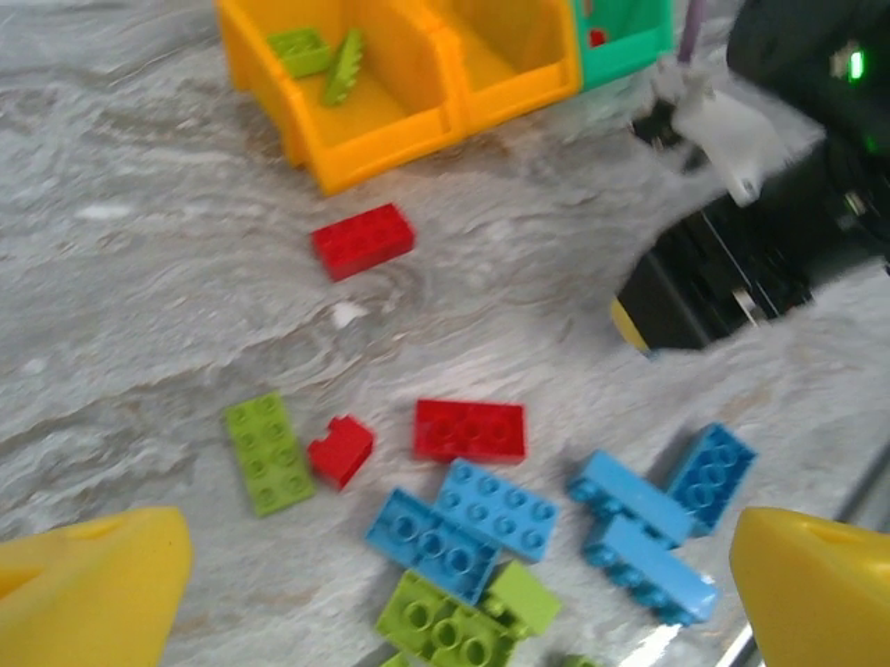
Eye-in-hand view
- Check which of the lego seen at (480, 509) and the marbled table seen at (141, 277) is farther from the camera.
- The marbled table lies farther out.
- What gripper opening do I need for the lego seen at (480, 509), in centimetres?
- Approximately 3.0 cm.
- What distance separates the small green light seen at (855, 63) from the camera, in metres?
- It's about 0.157 m away.
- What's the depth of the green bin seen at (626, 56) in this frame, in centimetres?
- 47.5 cm from the camera.
